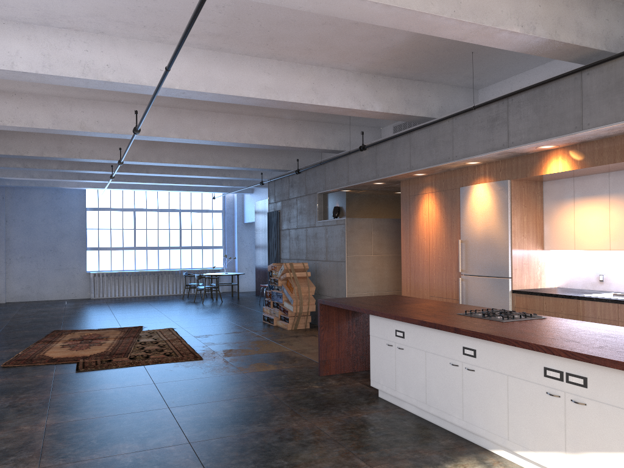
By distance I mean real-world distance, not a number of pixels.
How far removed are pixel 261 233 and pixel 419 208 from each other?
32.2ft

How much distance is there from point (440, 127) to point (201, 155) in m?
6.47

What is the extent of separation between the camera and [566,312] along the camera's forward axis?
6.08 metres

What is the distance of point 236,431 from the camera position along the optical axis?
4754 mm

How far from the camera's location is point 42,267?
56.3ft

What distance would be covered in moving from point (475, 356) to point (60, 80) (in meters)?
5.17

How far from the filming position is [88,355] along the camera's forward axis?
319 inches

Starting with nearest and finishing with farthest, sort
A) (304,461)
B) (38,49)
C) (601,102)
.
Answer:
(304,461)
(601,102)
(38,49)

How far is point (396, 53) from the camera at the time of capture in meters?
6.58

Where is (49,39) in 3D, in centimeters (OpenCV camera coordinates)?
(-301, -217, 568)

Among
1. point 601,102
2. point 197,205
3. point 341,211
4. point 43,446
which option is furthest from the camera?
point 197,205

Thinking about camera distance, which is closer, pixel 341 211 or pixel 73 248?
pixel 341 211

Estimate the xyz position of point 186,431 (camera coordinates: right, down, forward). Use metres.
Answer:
(-1.31, 1.64, 4.79)

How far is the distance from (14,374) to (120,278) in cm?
1133

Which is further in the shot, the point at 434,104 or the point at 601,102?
the point at 434,104

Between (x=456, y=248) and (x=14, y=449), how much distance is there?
227 inches

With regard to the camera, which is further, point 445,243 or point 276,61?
point 445,243

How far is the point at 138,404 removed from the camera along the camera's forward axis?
221 inches

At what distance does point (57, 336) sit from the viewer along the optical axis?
32.4ft

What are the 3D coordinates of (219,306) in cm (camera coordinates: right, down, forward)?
(-316, 167, 1478)

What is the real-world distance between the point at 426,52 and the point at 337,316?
344 cm

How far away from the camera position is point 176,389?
20.4ft

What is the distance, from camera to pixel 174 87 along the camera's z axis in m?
6.24
